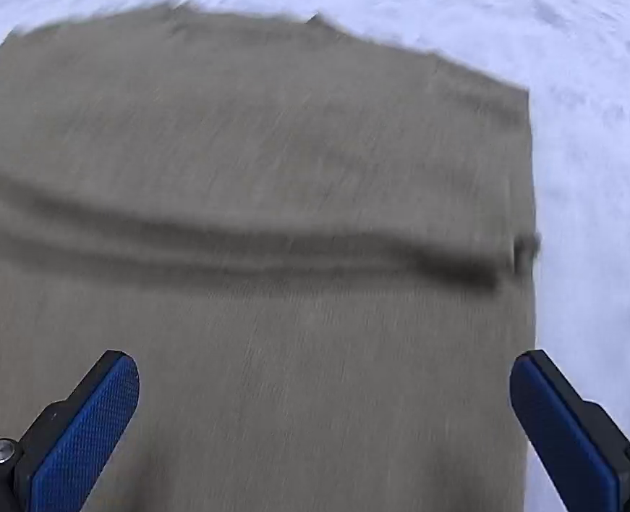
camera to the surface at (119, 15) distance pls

0.353 m

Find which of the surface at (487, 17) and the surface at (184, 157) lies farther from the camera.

the surface at (487, 17)

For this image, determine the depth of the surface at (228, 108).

0.287 m

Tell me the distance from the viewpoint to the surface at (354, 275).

0.207 m

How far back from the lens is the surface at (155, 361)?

0.183 m

